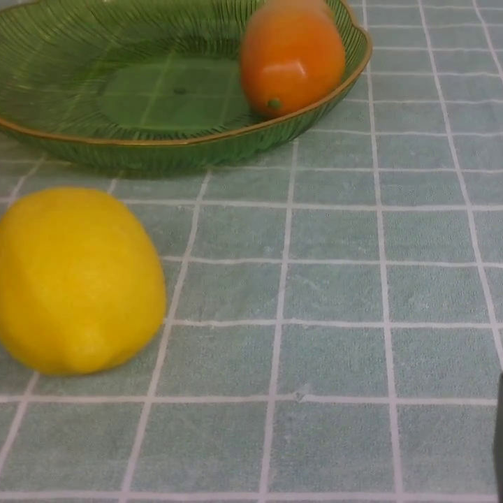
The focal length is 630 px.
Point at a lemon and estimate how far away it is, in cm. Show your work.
Position in the image: (70, 267)
Edges: (48, 189), (94, 371)
Span in the image = √((94 − 48)² + (371 − 189)²) = 188 px
True span ≈ 7.6 cm
Distance = focal length × true span / span in the image = 630 × 7.6 / 188 = 25.5 cm
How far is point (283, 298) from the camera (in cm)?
29.4
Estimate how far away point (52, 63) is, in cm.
44.1
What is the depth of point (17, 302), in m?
0.23
